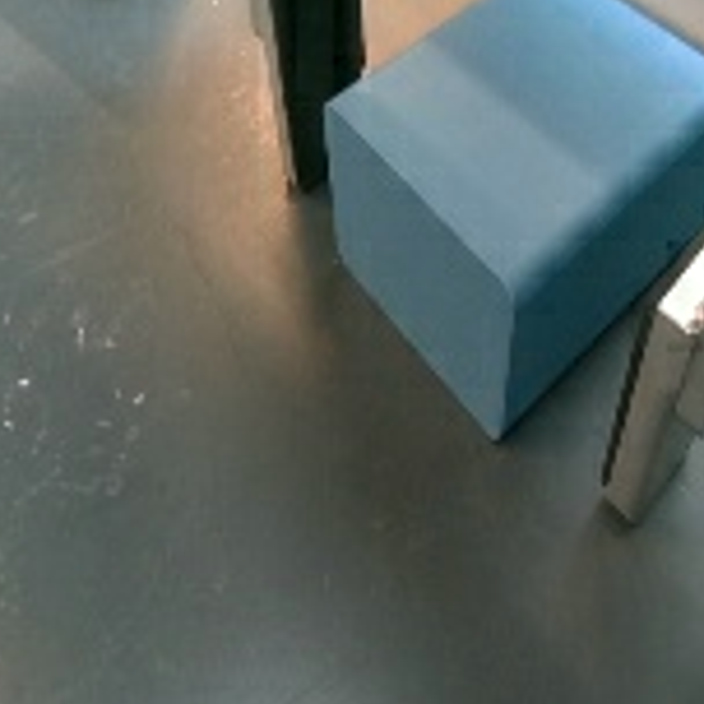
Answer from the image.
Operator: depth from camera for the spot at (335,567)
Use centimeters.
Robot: 12.4cm.
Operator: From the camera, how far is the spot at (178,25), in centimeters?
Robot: 20.7cm.
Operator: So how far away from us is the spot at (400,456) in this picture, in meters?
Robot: 0.134m.
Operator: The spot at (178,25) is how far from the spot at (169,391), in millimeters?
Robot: 95mm.
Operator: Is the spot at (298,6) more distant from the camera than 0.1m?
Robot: Yes.
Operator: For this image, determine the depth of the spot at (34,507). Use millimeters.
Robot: 136mm.
